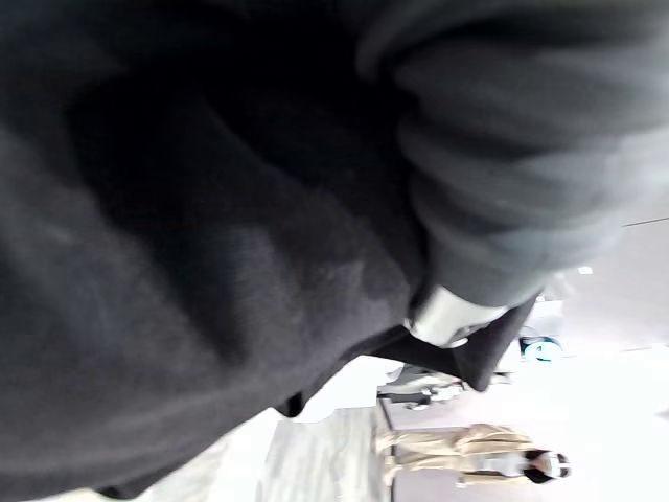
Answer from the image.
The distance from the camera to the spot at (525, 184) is 63 millimeters.
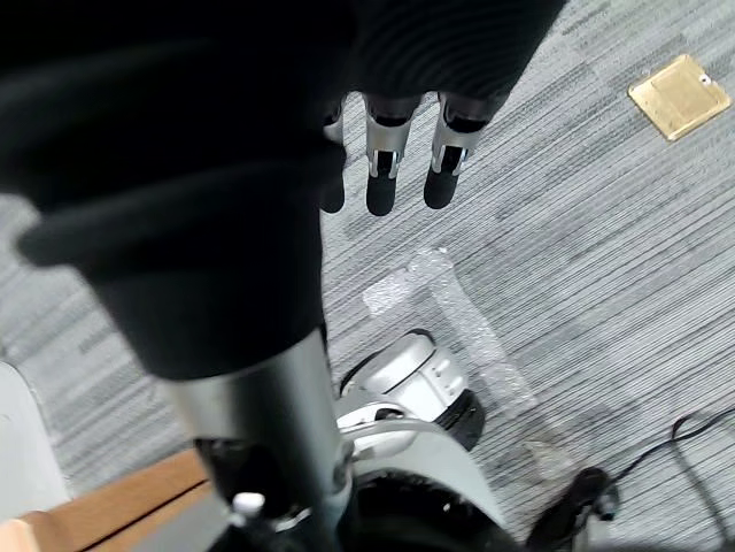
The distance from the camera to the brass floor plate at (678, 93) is 620 millimeters.
